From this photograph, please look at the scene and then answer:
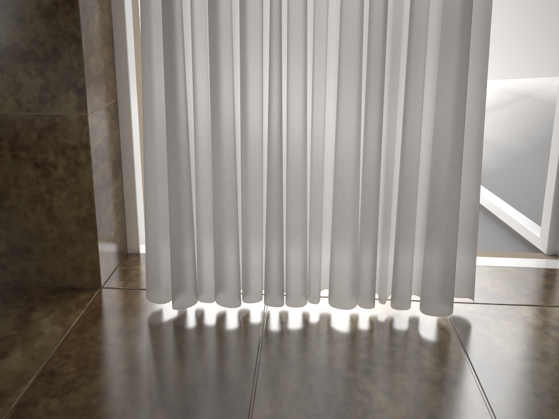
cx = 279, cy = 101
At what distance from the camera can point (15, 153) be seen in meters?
0.89

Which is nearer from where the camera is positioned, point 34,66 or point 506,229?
point 34,66

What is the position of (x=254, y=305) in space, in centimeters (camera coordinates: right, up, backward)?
(-5, -39, -89)

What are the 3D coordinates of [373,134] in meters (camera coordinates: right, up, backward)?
(0.16, -0.06, -0.79)

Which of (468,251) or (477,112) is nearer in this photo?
(477,112)

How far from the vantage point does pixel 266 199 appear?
2.83ft

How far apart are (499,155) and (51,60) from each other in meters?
1.12

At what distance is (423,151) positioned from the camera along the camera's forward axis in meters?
0.83

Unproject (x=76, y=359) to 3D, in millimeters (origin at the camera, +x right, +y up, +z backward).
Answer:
(-324, -412, -753)

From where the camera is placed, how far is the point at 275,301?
844mm

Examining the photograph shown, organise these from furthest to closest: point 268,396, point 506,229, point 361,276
point 506,229 → point 361,276 → point 268,396

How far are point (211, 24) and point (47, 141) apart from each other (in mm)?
402

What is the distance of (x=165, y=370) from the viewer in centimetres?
73

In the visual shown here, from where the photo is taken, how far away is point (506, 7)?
1.24 m

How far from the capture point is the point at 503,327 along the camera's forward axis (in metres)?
0.83

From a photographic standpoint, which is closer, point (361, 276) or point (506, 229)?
point (361, 276)

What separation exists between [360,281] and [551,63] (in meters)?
0.67

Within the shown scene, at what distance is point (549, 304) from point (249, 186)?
0.62m

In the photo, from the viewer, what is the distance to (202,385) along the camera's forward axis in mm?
701

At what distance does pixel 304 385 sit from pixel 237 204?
0.29m

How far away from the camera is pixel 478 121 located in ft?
2.64

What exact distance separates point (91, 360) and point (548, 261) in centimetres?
95

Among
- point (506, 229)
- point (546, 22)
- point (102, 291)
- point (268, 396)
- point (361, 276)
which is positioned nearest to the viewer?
point (268, 396)
